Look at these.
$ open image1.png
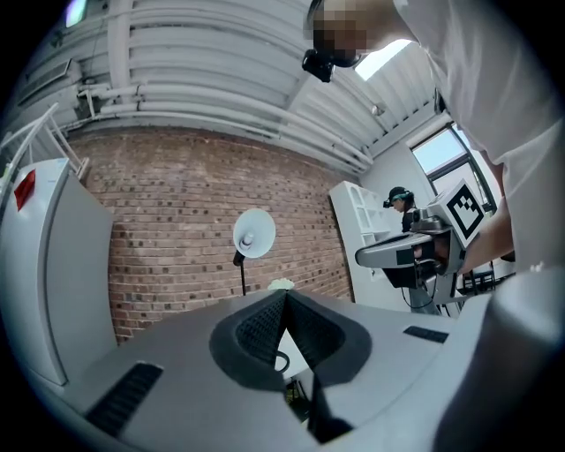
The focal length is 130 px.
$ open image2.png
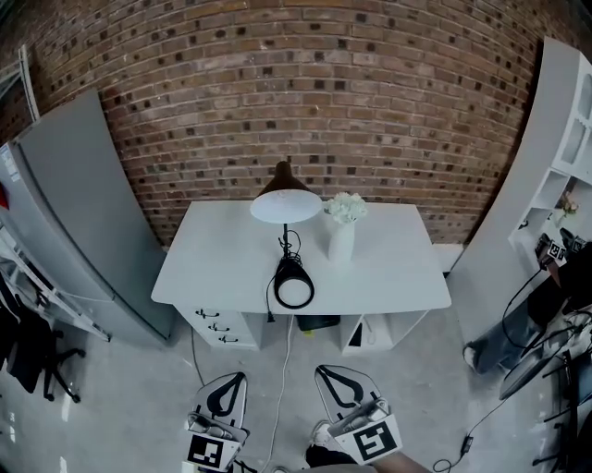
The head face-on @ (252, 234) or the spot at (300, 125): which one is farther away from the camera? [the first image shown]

spot at (300, 125)

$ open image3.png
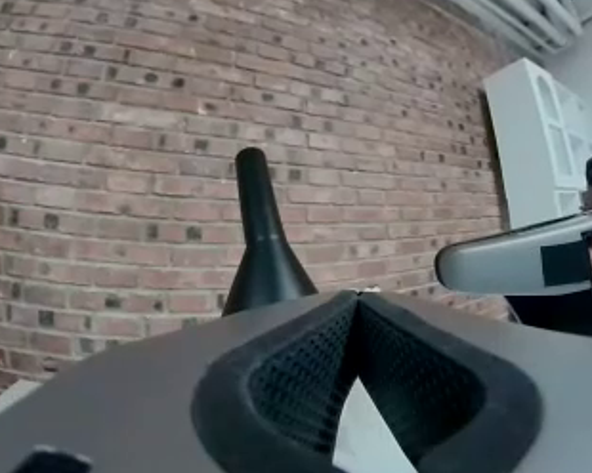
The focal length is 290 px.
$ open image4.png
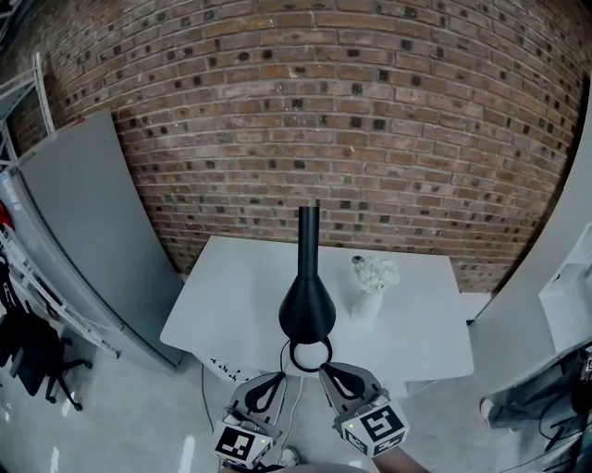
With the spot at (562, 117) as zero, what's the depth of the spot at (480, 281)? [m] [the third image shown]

-0.85

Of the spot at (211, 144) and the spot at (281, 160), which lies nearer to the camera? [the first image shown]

spot at (211, 144)

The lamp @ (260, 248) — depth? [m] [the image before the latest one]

0.31

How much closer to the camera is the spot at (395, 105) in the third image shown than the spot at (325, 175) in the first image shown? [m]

0.90

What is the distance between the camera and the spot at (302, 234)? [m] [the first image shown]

1.30

